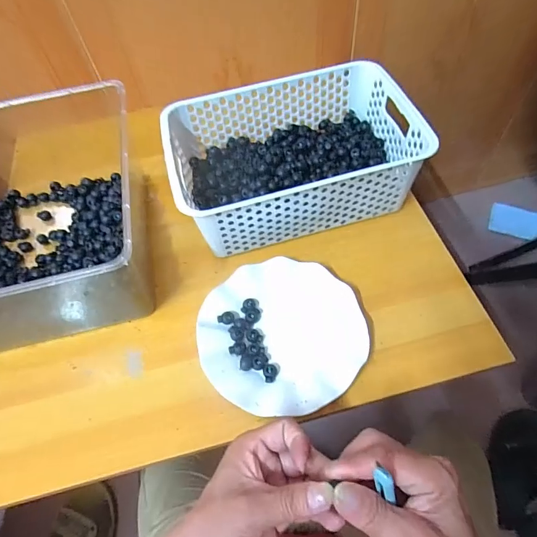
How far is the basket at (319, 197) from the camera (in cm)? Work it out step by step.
Endpoints: (170, 187), (428, 122)
Actual size ≈ 36.0 cm
Size in the image = √((428 - 170)² + (187 - 122)²) = 266 px
Focal length ≈ 390 px
Distance = focal length × actual size / size in the image = 390 × 36.0 / 266 = 52.8 cm
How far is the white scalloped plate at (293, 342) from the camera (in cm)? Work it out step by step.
Endpoints: (196, 336), (370, 336)
Actual size ≈ 19.9 cm
Size in the image = 370 - 196 = 174 px
Distance = focal length × actual size / size in the image = 390 × 19.9 / 174 = 44.6 cm
